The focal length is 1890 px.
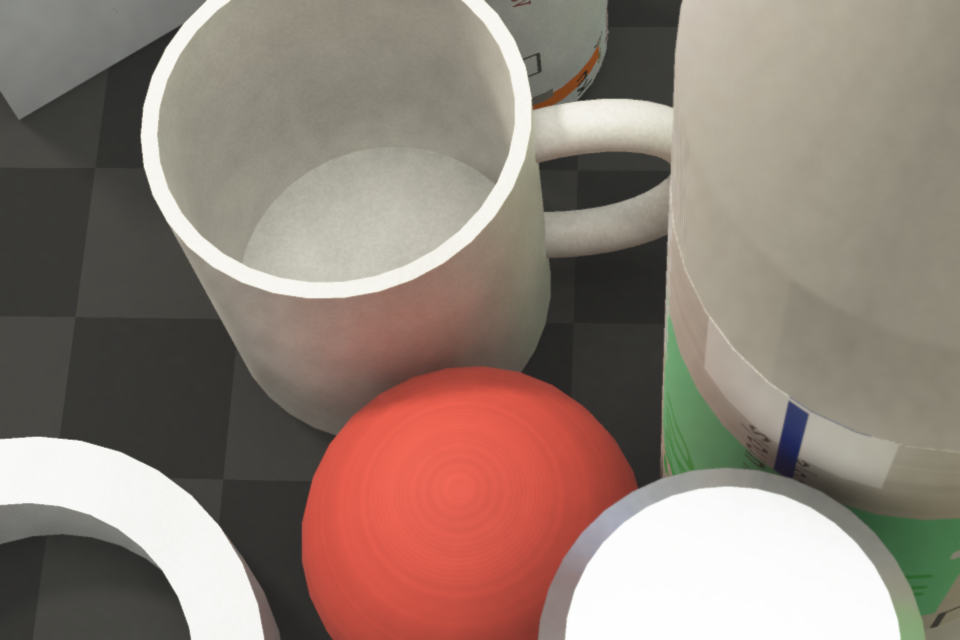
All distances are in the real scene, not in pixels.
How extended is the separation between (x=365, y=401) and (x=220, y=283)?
0.052 m

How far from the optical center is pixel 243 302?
1.150 feet

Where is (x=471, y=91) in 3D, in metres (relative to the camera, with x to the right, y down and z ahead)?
(-0.002, -0.047, 0.391)

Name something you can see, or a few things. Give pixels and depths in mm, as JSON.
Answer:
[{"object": "mug", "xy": [375, 189], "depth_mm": 430}]

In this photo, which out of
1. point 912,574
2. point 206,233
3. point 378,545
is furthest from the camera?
point 206,233

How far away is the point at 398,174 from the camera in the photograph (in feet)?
1.412

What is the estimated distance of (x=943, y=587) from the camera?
1.036 feet

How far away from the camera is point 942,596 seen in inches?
12.70

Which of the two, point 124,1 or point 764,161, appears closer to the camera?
point 764,161

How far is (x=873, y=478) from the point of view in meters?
0.262

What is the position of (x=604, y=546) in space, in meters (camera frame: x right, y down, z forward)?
(0.017, 0.031, 0.261)

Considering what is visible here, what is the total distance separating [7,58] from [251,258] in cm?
7.1

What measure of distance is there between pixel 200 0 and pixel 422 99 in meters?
0.074

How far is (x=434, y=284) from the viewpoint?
0.342 m

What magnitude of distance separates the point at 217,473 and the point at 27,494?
0.043 metres

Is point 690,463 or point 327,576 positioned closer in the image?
point 690,463

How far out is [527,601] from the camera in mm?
336

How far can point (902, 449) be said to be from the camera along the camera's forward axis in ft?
0.813
